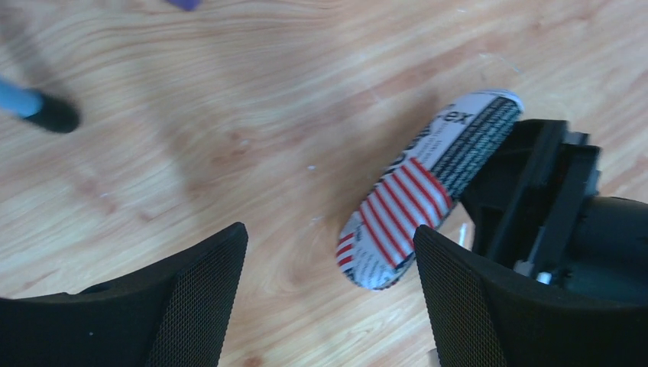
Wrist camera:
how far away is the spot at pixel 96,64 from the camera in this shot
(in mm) 189 millimetres
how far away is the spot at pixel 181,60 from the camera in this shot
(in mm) 203 millimetres
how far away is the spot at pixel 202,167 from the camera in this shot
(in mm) 220 millimetres
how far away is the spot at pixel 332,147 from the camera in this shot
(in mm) 247 millimetres
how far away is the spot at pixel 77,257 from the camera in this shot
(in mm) 205 millimetres
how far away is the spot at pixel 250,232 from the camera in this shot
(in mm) 239 millimetres
